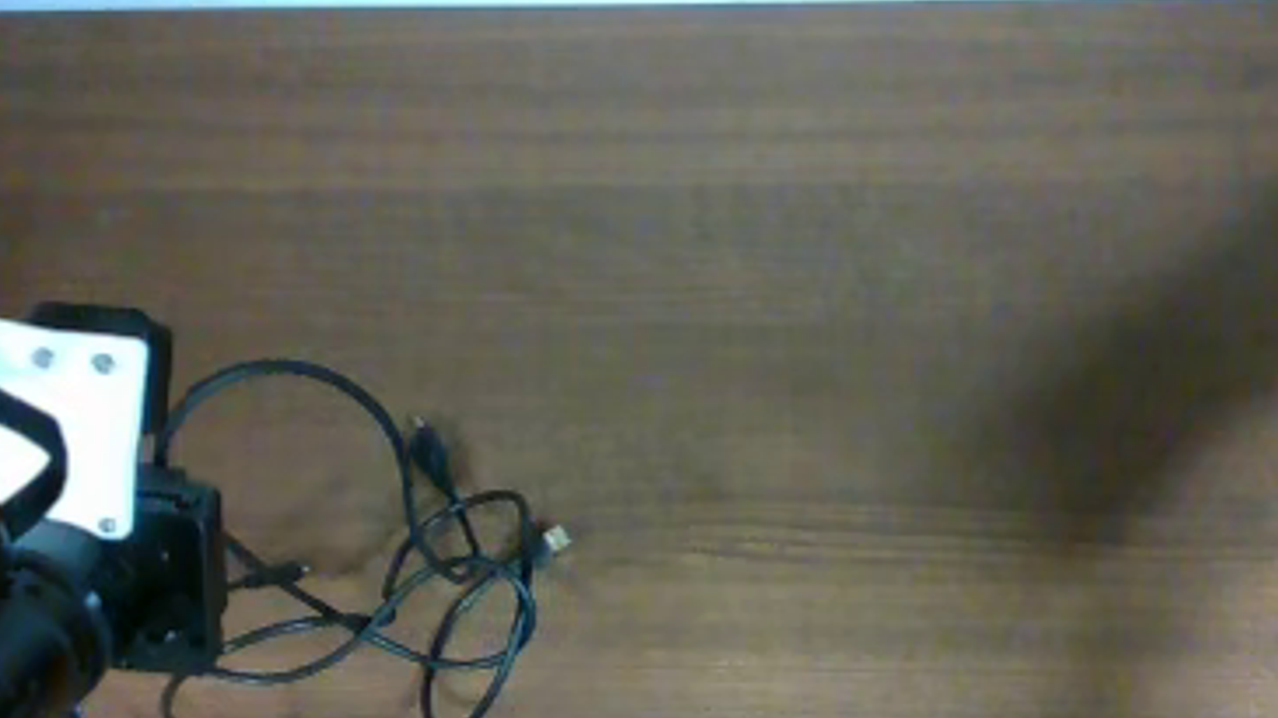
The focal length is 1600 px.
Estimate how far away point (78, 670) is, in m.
0.52
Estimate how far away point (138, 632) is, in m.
0.57
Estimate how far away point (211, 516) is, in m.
0.56
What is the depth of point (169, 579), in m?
0.56
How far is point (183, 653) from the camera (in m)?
0.57
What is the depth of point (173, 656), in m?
0.57
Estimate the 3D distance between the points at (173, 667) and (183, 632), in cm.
1.6
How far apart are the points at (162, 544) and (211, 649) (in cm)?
4.3
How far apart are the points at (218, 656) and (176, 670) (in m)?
0.02
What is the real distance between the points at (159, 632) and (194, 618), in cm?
1.5
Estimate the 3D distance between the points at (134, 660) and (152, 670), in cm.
0.7
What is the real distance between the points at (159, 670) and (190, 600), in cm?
3.3
